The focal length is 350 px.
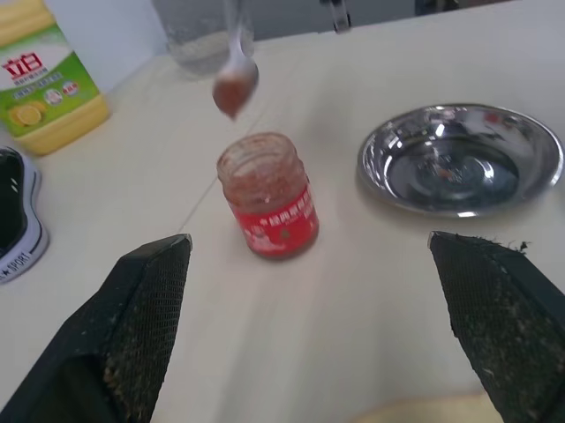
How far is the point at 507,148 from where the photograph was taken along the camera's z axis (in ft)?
0.867

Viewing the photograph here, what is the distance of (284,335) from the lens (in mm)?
215

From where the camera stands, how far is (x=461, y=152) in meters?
0.280

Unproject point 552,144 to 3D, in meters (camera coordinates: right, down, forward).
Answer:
(0.188, -0.049, 0.238)

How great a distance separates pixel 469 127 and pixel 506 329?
25.7 cm

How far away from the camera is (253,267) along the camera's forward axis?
0.262 metres

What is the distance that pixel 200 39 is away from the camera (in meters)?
0.605

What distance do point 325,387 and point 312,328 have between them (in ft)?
0.119

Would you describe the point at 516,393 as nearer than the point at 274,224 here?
Yes

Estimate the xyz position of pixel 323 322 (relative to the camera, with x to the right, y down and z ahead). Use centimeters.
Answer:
(2.6, 6.7, 21.5)

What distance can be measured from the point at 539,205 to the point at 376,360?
16.2cm

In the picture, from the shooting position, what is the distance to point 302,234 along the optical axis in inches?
9.57

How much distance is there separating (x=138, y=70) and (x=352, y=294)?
0.721 m

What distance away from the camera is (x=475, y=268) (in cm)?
7.8

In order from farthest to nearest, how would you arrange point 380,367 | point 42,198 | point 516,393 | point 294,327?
point 42,198 > point 294,327 > point 380,367 > point 516,393

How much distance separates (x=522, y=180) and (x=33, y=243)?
424 mm

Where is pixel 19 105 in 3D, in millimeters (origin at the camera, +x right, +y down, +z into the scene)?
(-362, -151, 472)

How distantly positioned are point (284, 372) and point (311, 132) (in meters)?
0.254

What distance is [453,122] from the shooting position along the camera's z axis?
0.286 metres

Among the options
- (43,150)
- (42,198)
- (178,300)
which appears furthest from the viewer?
(43,150)

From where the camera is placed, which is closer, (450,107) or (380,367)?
(380,367)

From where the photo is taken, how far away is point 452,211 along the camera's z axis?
0.760 feet
